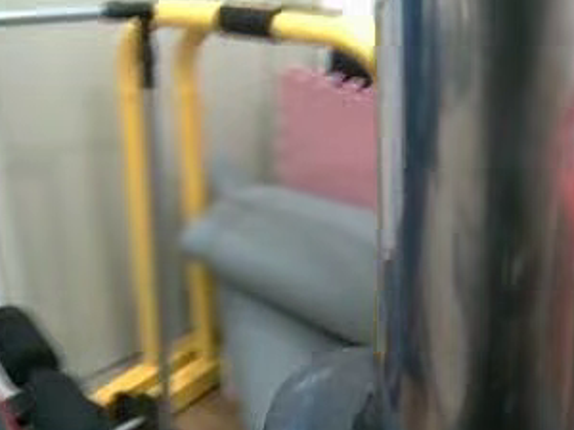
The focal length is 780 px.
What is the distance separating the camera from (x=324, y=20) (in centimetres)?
107.5

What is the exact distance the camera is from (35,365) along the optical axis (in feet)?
2.86

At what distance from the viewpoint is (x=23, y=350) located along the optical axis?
88.4 centimetres

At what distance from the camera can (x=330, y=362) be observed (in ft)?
0.26
